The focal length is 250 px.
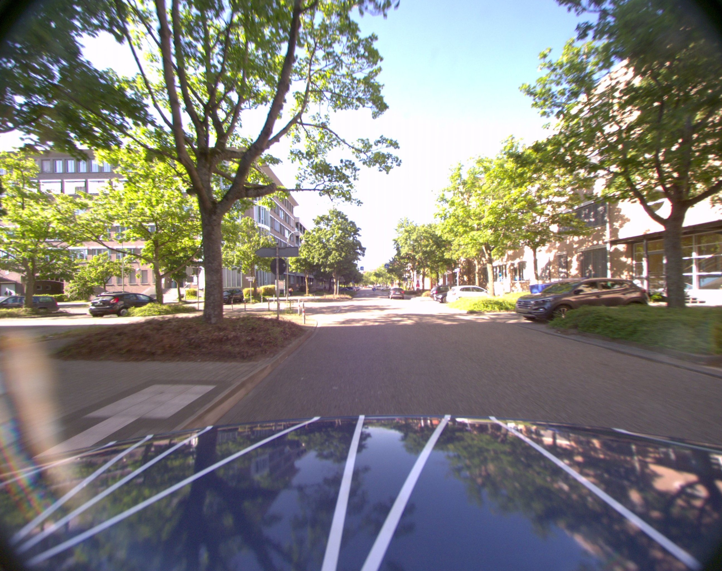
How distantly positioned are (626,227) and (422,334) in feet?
64.1

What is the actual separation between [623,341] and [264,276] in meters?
43.6

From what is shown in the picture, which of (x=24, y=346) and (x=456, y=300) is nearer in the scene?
(x=24, y=346)

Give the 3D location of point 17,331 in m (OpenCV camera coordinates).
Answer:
(-12.77, 1.59, 9.40)

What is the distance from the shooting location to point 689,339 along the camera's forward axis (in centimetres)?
526

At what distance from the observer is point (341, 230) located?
33455mm

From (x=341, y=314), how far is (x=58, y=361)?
11160 millimetres

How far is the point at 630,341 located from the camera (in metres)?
6.11

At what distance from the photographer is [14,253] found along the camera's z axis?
16.4 m

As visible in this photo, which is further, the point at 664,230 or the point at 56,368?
the point at 664,230

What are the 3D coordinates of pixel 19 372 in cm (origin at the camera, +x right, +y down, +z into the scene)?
(-603, 148, 446)

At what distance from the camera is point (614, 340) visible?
6.50 m

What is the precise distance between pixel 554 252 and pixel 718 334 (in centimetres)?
2256

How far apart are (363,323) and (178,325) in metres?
6.86

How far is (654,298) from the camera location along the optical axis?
1453cm

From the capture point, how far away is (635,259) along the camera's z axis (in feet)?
56.4

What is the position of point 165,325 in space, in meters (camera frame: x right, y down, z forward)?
(-5.03, 0.95, 6.46)

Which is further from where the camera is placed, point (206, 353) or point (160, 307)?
point (160, 307)

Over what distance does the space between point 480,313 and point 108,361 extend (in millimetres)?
14680

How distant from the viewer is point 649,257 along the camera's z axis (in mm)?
17233

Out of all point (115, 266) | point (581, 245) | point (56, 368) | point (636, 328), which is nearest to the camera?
point (56, 368)

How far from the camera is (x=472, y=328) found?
985cm

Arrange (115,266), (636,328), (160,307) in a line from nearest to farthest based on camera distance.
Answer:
1. (636,328)
2. (160,307)
3. (115,266)
